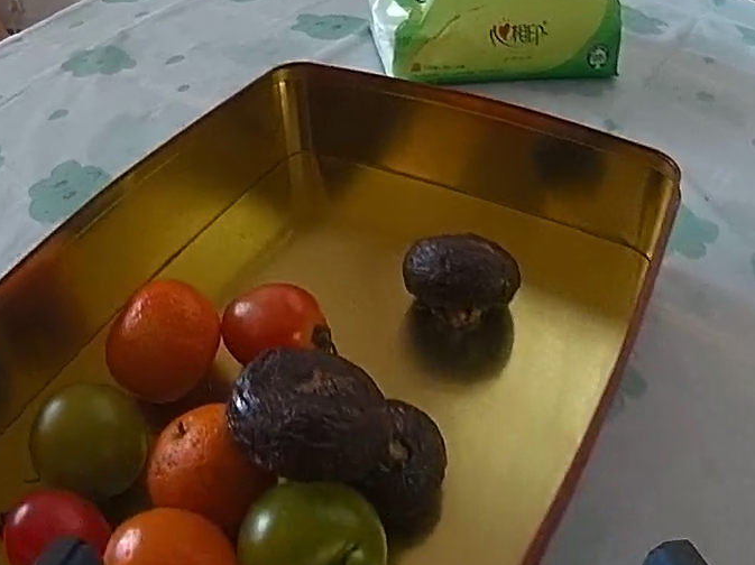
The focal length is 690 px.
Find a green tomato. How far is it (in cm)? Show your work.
Location: (307, 543)
Opposite edges: (238, 554), (387, 550)
Apparent size = √((387 − 238)² + (554 − 550)²) = 149 px
Real size ≈ 3.6 cm
Distance from the camera = focal length × real size / apparent size = 690 × 3.6 / 149 = 16.7 cm
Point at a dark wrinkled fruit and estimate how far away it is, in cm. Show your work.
Location: (307, 411)
Opposite edges: (226, 410), (389, 420)
Apparent size = √((389 − 226)² + (420 − 410)²) = 163 px
Real size ≈ 4.0 cm
Distance from the camera = focal length × real size / apparent size = 690 × 4.0 / 163 = 16.9 cm
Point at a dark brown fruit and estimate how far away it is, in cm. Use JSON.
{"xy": [401, 488], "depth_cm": 17.9}
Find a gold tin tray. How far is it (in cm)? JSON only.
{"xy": [313, 174], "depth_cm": 30.2}
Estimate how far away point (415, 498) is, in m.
0.181
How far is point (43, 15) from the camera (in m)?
1.667
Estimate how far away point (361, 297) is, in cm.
25.3
